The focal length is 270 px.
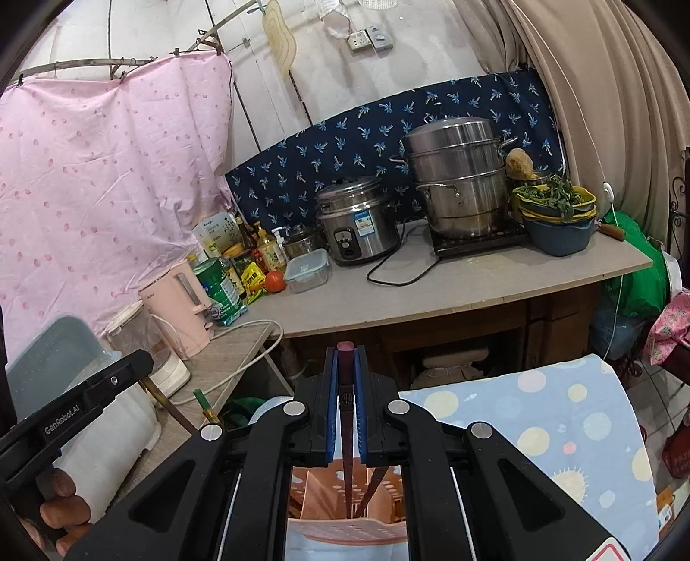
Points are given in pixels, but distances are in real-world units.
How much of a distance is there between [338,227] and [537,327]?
0.695 m

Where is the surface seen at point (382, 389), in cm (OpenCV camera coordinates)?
(1.3, 3.5, 9.0)

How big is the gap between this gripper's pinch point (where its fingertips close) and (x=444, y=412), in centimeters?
31.2

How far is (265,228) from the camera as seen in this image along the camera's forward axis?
1245mm

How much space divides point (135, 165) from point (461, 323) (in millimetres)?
1187

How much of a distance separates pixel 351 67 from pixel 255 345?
113.5 cm

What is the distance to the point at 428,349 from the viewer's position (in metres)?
1.032

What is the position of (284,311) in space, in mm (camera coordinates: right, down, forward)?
(-186, 63, 782)

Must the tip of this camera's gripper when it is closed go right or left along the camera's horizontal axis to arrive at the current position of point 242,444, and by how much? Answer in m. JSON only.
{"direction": "left", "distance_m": 0.033}

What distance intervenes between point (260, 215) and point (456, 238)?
2.947ft

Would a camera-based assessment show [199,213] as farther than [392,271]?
Yes

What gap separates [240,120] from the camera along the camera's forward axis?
104.4cm

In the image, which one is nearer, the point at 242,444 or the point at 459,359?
the point at 242,444

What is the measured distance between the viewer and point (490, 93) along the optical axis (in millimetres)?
696

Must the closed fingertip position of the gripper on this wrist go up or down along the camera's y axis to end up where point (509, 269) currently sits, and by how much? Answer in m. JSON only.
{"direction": "up", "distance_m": 0.087}

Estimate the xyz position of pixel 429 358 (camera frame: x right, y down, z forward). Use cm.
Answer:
(33.4, 27.5, 102.0)

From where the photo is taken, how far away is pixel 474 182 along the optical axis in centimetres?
58.7

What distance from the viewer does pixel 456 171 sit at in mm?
590

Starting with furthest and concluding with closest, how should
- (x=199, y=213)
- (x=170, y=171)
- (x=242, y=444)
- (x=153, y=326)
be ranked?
(x=199, y=213), (x=170, y=171), (x=153, y=326), (x=242, y=444)

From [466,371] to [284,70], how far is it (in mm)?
1397

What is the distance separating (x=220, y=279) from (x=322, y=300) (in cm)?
33.9

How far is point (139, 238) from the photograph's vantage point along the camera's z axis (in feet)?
2.194

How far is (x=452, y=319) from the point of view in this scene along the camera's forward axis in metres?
0.652

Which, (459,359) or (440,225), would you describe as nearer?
(440,225)

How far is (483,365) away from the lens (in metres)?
1.027

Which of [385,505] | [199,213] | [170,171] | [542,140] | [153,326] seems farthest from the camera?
[199,213]

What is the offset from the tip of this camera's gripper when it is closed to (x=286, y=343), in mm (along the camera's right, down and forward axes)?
(-195, 136, 706)
